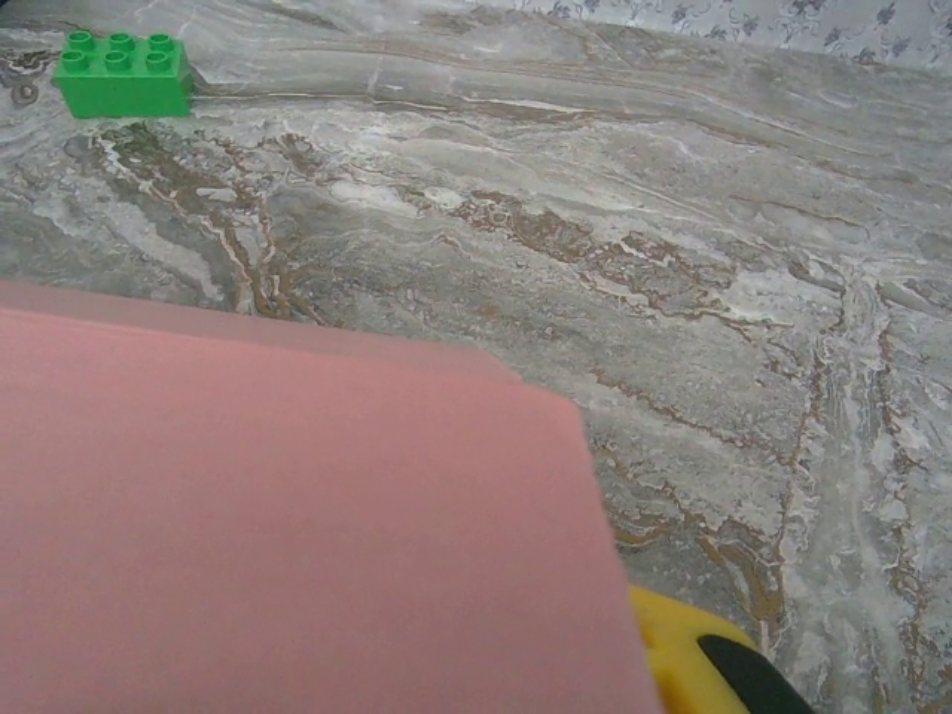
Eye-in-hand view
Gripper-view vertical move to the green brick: up
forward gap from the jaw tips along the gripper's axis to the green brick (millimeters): 204
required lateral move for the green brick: left
